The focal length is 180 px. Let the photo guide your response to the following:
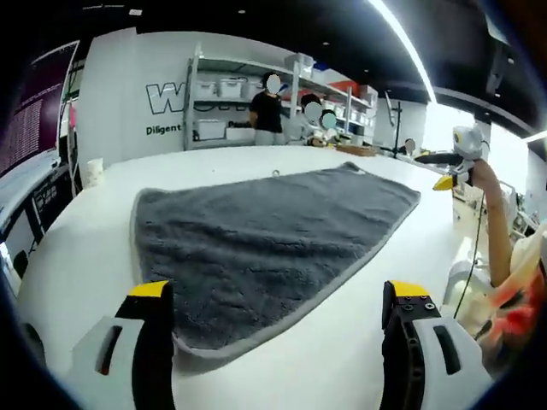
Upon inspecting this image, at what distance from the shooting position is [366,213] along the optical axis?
307 millimetres

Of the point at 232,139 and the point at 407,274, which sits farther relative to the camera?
the point at 232,139

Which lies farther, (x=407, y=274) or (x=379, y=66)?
(x=379, y=66)

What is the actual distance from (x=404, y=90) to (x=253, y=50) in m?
4.521

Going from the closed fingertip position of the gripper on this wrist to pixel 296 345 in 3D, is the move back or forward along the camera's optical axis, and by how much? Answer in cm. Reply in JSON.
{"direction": "back", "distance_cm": 2.1}

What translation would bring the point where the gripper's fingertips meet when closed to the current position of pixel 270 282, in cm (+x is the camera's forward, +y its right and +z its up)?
(3.4, -0.4, -2.2)

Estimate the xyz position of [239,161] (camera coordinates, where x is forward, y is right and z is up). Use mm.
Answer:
(672, -143, 165)

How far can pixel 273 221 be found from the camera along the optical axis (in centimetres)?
25.4

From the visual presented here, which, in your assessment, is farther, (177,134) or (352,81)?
(352,81)

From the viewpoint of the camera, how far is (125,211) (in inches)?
10.02

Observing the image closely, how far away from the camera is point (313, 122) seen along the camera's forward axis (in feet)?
5.915

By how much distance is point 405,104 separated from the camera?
400.3 centimetres

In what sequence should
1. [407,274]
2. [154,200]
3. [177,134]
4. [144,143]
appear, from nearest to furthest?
[407,274] < [154,200] < [144,143] < [177,134]

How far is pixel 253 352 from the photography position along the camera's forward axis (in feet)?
0.314

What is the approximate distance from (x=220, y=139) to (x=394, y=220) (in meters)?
2.318

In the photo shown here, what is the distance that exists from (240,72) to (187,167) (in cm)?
252.5

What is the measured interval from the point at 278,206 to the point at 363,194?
23.5 centimetres

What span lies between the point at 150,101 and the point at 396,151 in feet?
10.881

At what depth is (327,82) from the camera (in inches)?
135.27

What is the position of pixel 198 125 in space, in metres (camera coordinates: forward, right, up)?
(2.038, -1.017, 1.022)

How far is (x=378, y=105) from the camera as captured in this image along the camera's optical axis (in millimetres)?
4482

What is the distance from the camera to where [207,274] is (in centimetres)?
15.8

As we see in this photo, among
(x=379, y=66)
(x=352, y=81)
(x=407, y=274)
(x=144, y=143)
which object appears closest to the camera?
(x=407, y=274)

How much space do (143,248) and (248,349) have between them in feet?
0.560

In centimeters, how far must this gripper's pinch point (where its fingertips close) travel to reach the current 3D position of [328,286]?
6.9

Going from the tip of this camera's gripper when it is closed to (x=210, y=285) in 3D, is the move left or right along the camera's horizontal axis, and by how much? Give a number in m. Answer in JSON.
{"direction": "left", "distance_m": 0.058}

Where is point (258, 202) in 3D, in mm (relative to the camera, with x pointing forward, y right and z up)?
(307, -32, 3)
